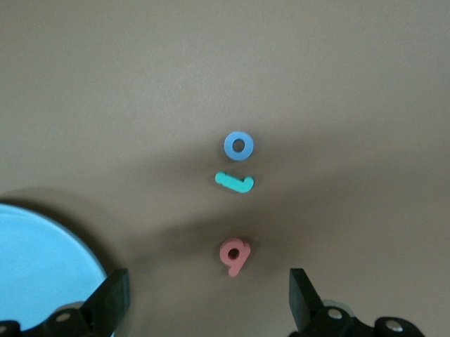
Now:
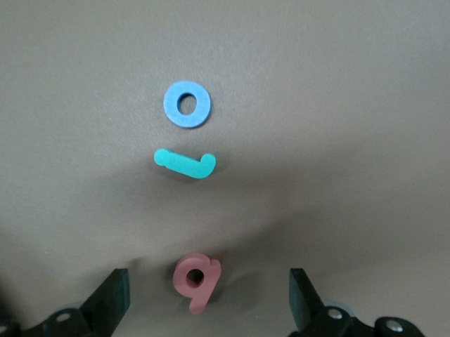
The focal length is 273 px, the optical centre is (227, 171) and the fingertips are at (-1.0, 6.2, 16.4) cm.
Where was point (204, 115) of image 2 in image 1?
[248, 153]
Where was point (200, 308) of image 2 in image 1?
[235, 273]
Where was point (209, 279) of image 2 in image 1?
[243, 255]
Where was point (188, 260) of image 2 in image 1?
[230, 242]
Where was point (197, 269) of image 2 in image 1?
[235, 248]
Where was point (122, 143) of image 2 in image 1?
[195, 166]
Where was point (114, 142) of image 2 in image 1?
[189, 166]
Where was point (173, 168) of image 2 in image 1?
[226, 185]
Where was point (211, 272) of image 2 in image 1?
[244, 250]
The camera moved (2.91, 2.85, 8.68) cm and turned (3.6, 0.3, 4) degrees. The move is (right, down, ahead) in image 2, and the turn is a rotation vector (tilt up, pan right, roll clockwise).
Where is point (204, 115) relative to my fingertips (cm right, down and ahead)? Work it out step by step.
Match in image 1: (248, 153)
Lens distortion: small
With the camera's turn undone = (248, 153) rotated by (-3.6, -0.3, -4) degrees = (246, 169)
Disparity in y = 169 - 115 = 54 px
Pixels from centre = 169 - 171 = -2 px
Depth = (focal length * move down - pixels from centre * move ahead) / disparity = (273 * 2.85 - (-2) * 8.68) / 54 = (778.05 - (-17.36)) / 54 = 795.41 / 54 = 14.7 cm
Right of the camera = (x - centre x) * depth / focal length = (204 - 227) * 14.7 / 273 = -1.2 cm
Down from the camera = (y - centre y) * depth / focal length = (115 - 171) * 14.7 / 273 = -3.0 cm
From the fingertips = (right, down, depth) - fingertips = (-1.2, -3.0, 14.7) - (-1.0, 6.2, 16.4) = (-0.2, -9.2, -1.7) cm
Would closing now pinch that exact spot? no
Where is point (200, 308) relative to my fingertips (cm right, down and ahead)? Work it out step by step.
Match in image 1: (235, 273)
Lens distortion: small
With the camera's turn undone = (235, 273) rotated by (-3.6, -0.3, -4) degrees = (242, 292)
Disparity in x = 242 - 200 = 42 px
Pixels from centre = 242 - 227 = 15 px
Depth = (focal length * move right - pixels from centre * move ahead) / disparity = (273 * 2.91 - 15 * 8.68) / 42 = (794.43 - 130.2) / 42 = 664.23 / 42 = 15.8 cm
Right of the camera = (x - centre x) * depth / focal length = (200 - 227) * 15.8 / 273 = -1.6 cm
Down from the camera = (y - centre y) * depth / focal length = (308 - 171) * 15.8 / 273 = 7.9 cm
From the fingertips = (right, down, depth) - fingertips = (-1.6, 7.9, 15.8) - (-1.0, 6.2, 16.4) = (-0.6, 1.7, -0.6) cm
Would closing now pinch that exact spot? maybe
